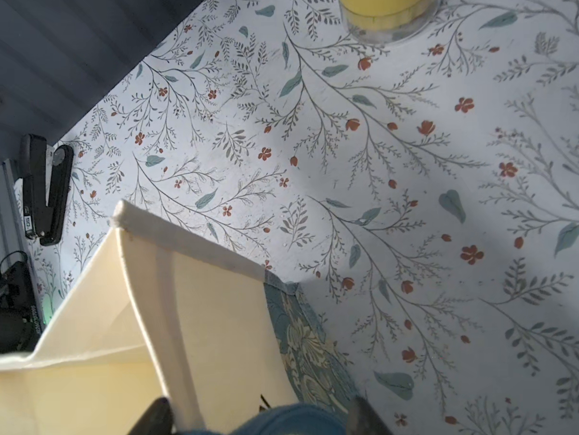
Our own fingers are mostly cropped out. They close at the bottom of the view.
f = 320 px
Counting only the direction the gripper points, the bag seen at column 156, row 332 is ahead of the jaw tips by 0.4 inches.
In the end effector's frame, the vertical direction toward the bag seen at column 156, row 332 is up.
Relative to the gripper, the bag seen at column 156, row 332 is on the left.
